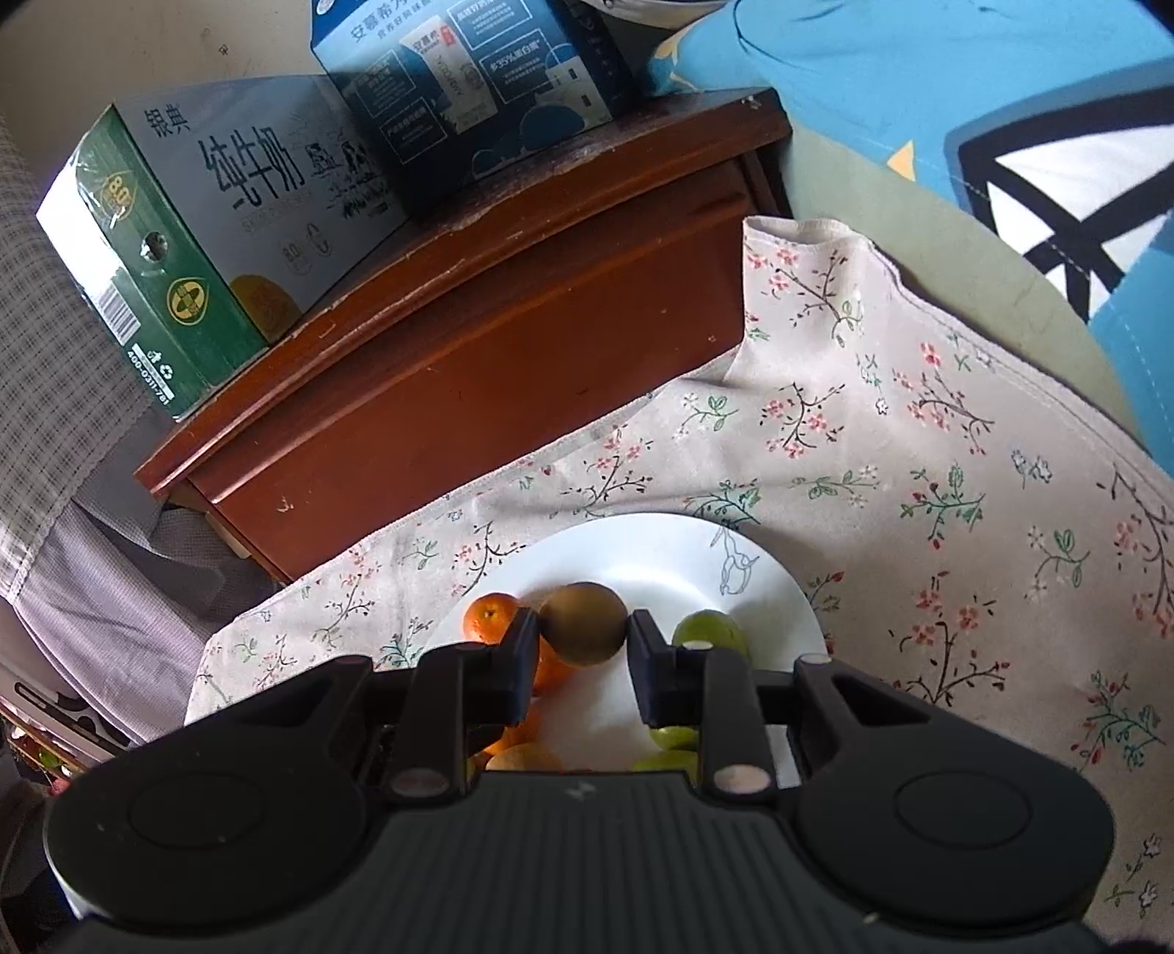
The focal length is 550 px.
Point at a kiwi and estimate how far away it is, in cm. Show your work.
Pixel: (580, 617)
Edge pixels: (555, 651), (614, 593)
Apparent size = √((614 - 555)² + (651 - 593)²) = 83 px
Actual size ≈ 2.2 cm
Distance = focal length · actual size / apparent size = 550 · 2.2 / 83 = 14.6 cm
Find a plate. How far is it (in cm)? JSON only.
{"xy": [670, 564], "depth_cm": 25.4}
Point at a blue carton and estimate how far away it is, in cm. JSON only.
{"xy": [462, 87], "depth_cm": 38.2}
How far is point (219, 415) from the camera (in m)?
0.292
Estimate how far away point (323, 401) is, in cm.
31.5
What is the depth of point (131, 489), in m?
0.469
